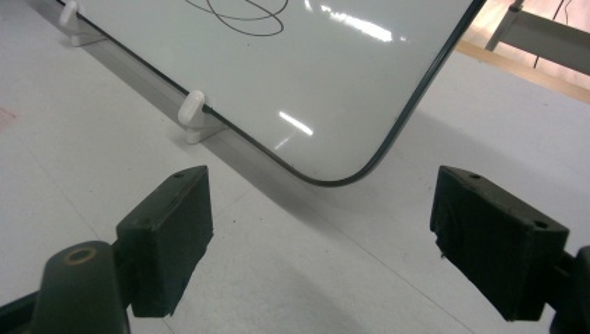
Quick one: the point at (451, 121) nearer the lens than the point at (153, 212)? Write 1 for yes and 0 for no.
0
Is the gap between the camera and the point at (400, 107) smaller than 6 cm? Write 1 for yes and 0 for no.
0
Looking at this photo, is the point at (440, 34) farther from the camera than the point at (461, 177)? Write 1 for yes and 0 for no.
1
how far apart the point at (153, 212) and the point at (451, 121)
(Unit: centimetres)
25.4 cm
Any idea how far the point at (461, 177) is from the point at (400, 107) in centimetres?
6.3 cm
